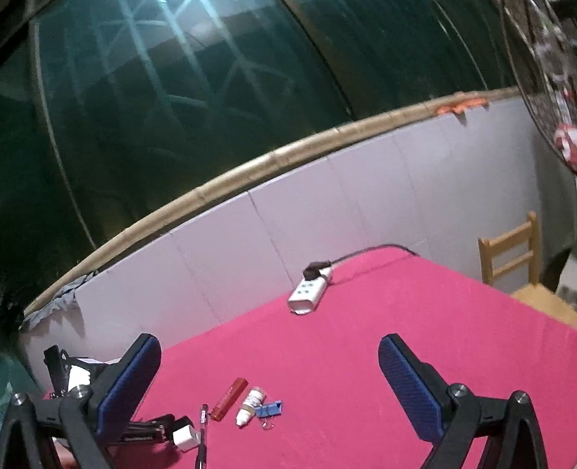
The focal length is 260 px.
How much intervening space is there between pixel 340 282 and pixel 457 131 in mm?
598

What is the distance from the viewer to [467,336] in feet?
0.78

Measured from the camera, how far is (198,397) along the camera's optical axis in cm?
34.2

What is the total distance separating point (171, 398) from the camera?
0.36 meters

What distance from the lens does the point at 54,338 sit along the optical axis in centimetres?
48.8

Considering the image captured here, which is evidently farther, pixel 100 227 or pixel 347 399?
pixel 100 227

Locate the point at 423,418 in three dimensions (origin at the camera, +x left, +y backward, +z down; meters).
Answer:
(-0.048, -0.064, 0.061)

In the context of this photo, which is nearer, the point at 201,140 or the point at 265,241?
the point at 265,241

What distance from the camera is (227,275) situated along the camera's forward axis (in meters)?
0.56

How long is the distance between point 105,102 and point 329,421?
99.7 cm

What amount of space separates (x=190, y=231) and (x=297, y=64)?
0.58 m

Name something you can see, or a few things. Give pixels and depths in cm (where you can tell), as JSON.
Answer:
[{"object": "red box", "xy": [227, 402], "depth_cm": 30.1}, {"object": "wooden chair", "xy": [513, 261]}]

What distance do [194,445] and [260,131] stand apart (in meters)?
0.76

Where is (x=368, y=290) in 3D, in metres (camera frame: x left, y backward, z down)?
(-0.145, -0.447, 0.099)

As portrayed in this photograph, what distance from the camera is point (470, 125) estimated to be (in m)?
0.63

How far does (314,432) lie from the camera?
219 millimetres

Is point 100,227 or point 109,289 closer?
point 109,289

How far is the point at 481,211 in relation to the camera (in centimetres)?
67.3
